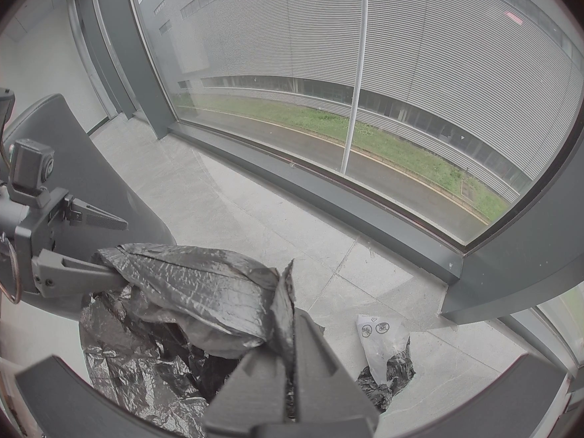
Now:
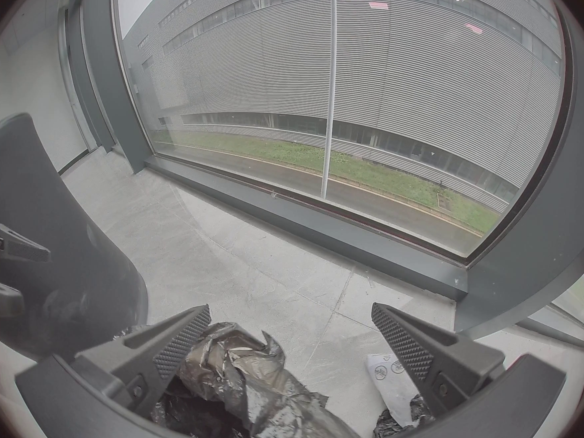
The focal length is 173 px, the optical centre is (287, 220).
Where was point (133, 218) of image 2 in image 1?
[159, 182]
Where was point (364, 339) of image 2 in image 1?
[358, 300]
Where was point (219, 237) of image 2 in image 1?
[240, 200]
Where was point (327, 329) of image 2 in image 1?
[327, 287]
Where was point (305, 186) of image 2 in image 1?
[323, 159]
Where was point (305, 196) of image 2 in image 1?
[323, 168]
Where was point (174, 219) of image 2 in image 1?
[199, 183]
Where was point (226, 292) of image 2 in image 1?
[244, 248]
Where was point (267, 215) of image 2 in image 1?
[285, 183]
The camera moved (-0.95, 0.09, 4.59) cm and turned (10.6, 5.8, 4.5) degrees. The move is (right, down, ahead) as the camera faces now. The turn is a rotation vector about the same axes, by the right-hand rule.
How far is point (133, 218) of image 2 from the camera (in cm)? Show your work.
In image 1: (159, 182)
Lens distortion: too large to triangulate
Depth ~ 51.7 cm
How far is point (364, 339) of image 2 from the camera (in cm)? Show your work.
In image 1: (358, 300)
Lens distortion: too large to triangulate
Depth ~ 26.1 cm
